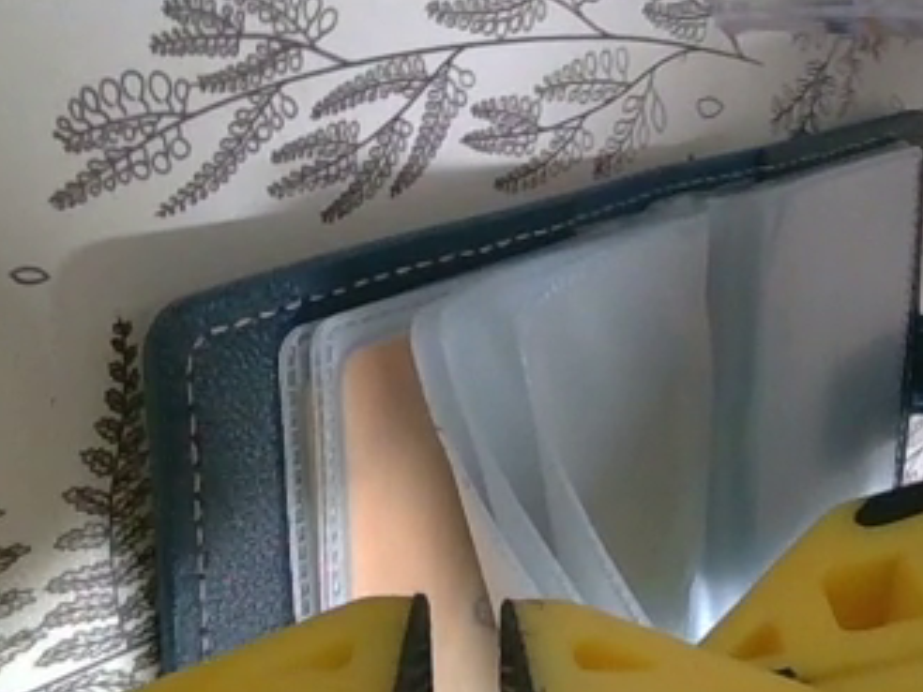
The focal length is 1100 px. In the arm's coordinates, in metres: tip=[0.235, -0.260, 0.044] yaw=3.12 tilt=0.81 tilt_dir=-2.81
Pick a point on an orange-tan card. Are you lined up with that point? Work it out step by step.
Orange-tan card: at (381, 471)
Spot straight below the gripper: (283, 547)
Gap right in the image ≈ 0.015 m
Gap up in the image ≈ 0.003 m
Image right, in the arm's axes = (cos(yaw), sin(yaw)) = (cos(3.12), sin(3.12)) = (-1.000, 0.022)
Image up, in the arm's axes = (-sin(yaw), cos(yaw)) = (-0.022, -1.000)
Move = gap right × image right + gap up × image up = 0.015 × (-1.000, 0.022) + 0.003 × (-0.022, -1.000) = (-0.015, -0.003) m
New position = tip + move = (0.235, -0.260) + (-0.015, -0.003) = (0.220, -0.263) m
Length of the move = √((-0.015)² + (-0.003)²) = 0.015 m
Lined up (within 0.02 m)? 0.015 < 0.02, so yes
